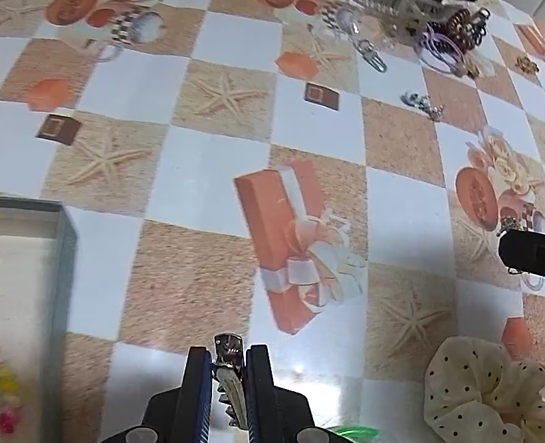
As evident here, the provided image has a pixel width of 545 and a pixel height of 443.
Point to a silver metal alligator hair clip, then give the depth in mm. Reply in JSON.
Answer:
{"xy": [230, 381], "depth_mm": 126}

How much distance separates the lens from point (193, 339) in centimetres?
19.3

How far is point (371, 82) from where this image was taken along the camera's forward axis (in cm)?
30.9

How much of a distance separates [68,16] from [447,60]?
1.132ft

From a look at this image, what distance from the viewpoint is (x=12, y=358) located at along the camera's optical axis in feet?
0.522

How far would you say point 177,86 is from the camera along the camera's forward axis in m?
0.262

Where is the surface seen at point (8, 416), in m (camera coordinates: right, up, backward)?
(-0.120, -0.088, -0.144)

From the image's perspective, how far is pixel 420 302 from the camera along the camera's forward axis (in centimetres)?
23.2

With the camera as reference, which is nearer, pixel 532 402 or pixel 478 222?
pixel 532 402

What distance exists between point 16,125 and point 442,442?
32.3cm

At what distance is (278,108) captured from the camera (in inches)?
10.69

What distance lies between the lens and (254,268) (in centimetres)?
21.7

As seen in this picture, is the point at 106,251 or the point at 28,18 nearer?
the point at 106,251

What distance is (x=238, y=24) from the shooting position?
307 mm

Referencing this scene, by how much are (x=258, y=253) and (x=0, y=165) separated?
0.534ft

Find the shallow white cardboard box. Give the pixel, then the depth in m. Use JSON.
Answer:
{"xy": [66, 265], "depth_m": 0.176}

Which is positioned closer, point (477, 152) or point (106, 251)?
point (106, 251)

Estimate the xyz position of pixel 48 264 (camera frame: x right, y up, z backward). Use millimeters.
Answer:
(-114, -21, -186)

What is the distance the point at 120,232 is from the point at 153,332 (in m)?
0.057
